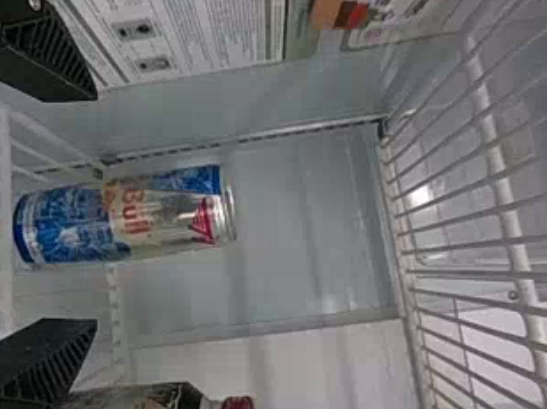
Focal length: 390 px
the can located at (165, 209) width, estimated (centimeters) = 5
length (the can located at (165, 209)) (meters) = 0.13
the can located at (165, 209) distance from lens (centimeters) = 22
